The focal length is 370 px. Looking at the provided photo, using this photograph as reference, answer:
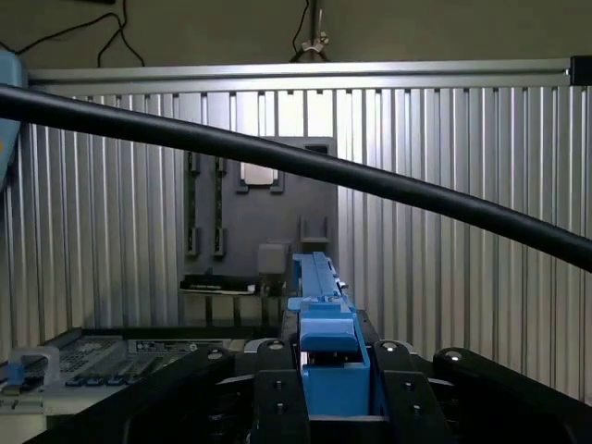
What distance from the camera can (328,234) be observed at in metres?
0.463

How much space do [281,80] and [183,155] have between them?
16.8 cm

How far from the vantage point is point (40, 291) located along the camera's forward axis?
50.5 centimetres

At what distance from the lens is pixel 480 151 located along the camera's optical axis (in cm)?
49.8

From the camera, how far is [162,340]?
0.493 m

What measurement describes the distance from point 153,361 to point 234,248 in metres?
0.175

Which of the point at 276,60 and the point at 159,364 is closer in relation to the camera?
the point at 159,364

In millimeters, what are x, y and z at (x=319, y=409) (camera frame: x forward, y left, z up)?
(107, -7, -54)

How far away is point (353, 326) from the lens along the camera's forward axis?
0.118 metres

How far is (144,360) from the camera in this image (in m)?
0.461

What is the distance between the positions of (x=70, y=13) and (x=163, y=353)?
1.480m

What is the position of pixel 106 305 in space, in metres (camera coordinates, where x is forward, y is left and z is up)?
(0.506, 0.265, -0.112)

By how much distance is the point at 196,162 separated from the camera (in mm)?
477

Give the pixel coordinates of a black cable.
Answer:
(388, 184)

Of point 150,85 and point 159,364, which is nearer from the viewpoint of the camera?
point 159,364

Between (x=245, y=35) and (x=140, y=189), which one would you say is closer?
(x=140, y=189)

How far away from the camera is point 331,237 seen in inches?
19.71

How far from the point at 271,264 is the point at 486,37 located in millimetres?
1435
